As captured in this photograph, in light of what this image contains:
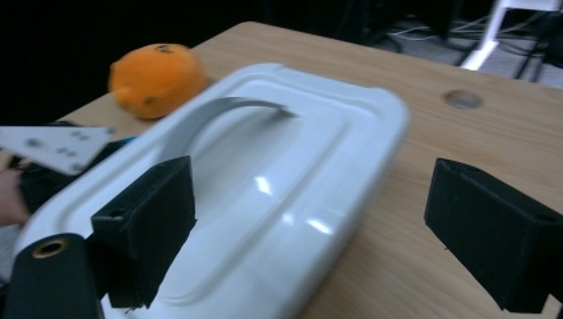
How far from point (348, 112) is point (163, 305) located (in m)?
0.172

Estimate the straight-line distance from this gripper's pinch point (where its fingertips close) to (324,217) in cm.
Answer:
5.8

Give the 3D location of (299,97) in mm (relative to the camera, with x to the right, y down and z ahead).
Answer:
(15, -51, 239)

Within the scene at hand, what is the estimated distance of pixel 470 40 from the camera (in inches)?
69.22

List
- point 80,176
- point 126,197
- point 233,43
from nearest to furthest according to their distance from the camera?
point 126,197 → point 80,176 → point 233,43

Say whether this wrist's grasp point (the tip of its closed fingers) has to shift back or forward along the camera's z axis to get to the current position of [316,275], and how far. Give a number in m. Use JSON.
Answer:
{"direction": "forward", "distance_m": 0.035}

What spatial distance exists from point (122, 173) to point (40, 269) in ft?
0.551

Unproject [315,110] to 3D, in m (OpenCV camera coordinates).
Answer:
(0.027, -0.037, 0.224)

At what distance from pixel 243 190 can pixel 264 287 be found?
6.2 cm

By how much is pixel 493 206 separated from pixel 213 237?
13.4 cm

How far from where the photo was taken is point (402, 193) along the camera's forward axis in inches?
12.33

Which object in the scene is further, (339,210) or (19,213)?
(19,213)

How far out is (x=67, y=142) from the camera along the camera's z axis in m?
0.252

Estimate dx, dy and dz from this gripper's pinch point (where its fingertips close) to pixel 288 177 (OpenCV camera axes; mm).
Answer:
(-4, 5, 71)

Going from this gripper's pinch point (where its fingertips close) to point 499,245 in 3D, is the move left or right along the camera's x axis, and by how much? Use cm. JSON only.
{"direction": "right", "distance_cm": 4.3}

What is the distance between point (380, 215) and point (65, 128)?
31.1 centimetres

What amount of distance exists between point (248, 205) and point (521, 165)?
0.320 metres

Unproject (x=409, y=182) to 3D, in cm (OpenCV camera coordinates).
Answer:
(14.3, 2.6, 32.1)

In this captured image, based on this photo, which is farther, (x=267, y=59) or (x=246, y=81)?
(x=267, y=59)

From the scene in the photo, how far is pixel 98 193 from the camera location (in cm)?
19.6

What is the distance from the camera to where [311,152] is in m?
0.195

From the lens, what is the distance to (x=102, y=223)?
0.061 metres

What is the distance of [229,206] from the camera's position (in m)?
0.176

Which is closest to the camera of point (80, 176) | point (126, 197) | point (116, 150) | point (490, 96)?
point (126, 197)

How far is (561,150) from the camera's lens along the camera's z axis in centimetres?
32.4

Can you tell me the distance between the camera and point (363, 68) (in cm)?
50.2

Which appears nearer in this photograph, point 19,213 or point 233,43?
point 19,213
